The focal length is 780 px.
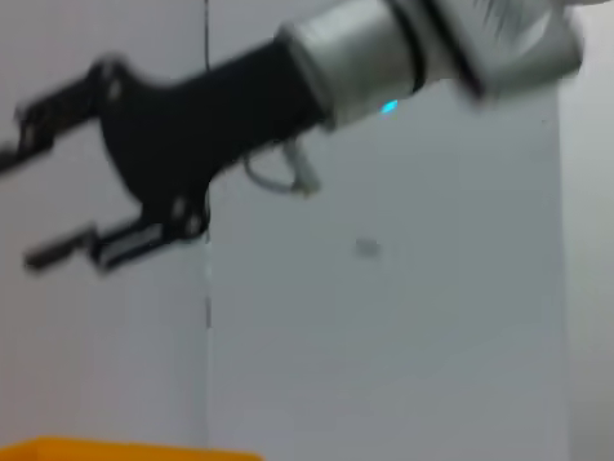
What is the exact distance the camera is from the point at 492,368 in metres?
0.813

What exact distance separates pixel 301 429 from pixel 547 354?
10.76 inches

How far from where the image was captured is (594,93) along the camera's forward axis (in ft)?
7.076

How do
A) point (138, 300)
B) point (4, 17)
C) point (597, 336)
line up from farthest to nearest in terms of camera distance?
point (597, 336) → point (138, 300) → point (4, 17)

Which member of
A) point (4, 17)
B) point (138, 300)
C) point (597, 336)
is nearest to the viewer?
point (4, 17)

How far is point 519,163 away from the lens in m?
0.810

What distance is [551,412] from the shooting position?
2.610ft

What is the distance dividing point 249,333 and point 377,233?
186mm

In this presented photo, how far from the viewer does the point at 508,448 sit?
0.805 metres

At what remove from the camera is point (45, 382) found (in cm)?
65.6

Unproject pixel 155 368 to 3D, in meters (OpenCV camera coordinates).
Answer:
(-0.156, 0.142, 0.807)

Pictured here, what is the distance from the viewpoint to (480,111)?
2.682ft

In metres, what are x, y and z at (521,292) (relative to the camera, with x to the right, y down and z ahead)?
(0.218, 0.063, 0.807)

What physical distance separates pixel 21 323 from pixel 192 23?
41.2 cm

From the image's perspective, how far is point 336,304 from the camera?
861mm

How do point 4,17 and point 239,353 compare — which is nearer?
point 4,17

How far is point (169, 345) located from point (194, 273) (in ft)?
0.297

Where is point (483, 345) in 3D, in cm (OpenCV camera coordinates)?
(18.1, 11.8, 81.6)

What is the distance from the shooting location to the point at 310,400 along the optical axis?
866 millimetres

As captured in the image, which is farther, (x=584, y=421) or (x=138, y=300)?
(x=584, y=421)

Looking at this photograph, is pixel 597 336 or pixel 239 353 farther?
pixel 597 336

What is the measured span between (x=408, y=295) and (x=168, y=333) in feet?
0.847

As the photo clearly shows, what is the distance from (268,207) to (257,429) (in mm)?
250
